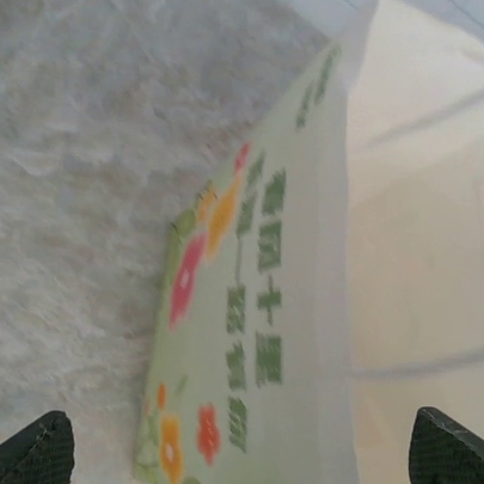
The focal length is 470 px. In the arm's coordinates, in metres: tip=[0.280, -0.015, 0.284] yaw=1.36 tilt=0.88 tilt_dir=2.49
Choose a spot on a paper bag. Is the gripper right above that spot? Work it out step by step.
Paper bag: at (338, 252)
Spot straight below the gripper: (62, 417)
Offset right in the picture ≈ 0.041 m
Offset up in the picture ≈ 0.051 m
Picture right, in the arm's axes = (cos(yaw), sin(yaw)) = (cos(1.36), sin(1.36)) = (0.209, 0.978)
Picture up, in the arm's axes = (-sin(yaw), cos(yaw)) = (-0.978, 0.209)
Move = offset right × picture right + offset up × picture up = 0.041 × (0.209, 0.978) + 0.051 × (-0.978, 0.209) = (-0.041, 0.051) m
Target = tip + move = (0.280, -0.015) + (-0.041, 0.051) = (0.239, 0.036) m
Length of the move = √((-0.041)² + 0.051²) = 0.065 m
Lined up (within 0.02 m)? 0.065 ≥ 0.02, so no
